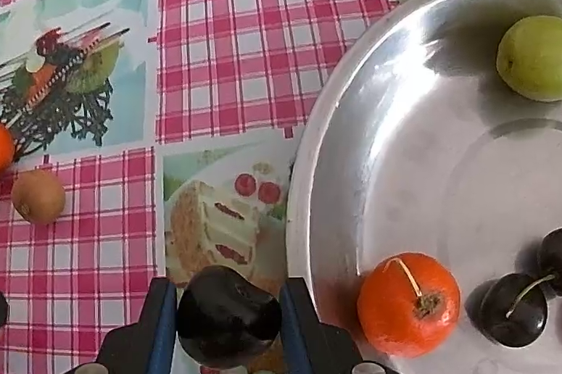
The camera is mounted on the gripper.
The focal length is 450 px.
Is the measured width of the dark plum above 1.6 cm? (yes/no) Yes
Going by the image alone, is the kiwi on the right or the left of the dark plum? Left
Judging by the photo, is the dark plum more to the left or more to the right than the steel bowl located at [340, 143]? Left
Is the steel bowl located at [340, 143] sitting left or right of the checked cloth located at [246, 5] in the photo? Right
